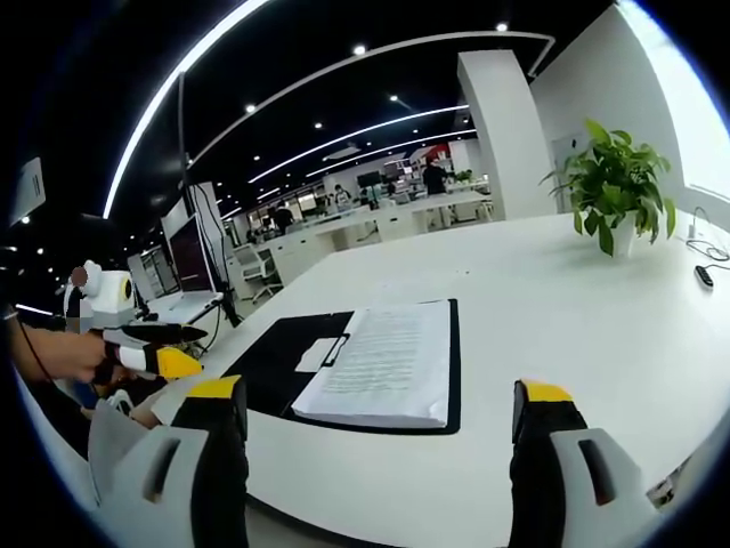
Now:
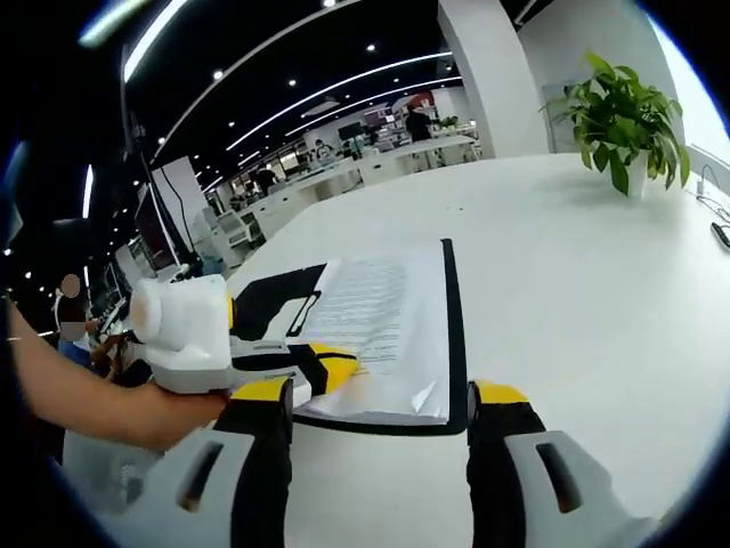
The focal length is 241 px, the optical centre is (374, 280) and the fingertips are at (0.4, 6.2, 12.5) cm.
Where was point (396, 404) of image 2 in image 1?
[409, 413]
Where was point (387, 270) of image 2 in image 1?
[403, 320]
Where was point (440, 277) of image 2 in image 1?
[446, 329]
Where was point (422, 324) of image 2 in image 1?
[431, 361]
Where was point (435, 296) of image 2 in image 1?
[441, 341]
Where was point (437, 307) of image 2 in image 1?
[443, 349]
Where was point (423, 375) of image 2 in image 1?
[430, 394]
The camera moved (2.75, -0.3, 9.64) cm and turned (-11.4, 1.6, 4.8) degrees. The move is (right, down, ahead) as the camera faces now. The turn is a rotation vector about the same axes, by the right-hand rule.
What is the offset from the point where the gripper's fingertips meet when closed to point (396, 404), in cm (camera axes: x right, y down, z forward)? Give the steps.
Match in image 1: (409, 413)
Lens distortion: too large to triangulate
Estimated depth ≈ 17.6 cm
Right of the camera ≈ 1.8 cm
Down from the camera ≈ 10.1 cm
Offset = (right, down, depth) − fingertips = (1.8, 10.1, 17.6) − (0.4, 6.2, 12.5) = (1.4, 3.9, 5.1) cm
Between the fingers? no
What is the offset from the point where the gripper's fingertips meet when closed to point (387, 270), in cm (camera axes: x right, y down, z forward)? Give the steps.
Match in image 1: (403, 320)
Lens distortion: too large to triangulate
Estimated depth ≈ 36.1 cm
Right of the camera = (x − centre x) × depth / focal length = (387 − 374) × 36.1 / 241 = 1.9 cm
Down from the camera = (y − centre y) × depth / focal length = (270 − 280) × 36.1 / 241 = -1.5 cm
Offset = (right, down, depth) − fingertips = (1.9, -1.5, 36.1) − (0.4, 6.2, 12.5) = (1.5, -7.7, 23.6) cm
Between the fingers? no
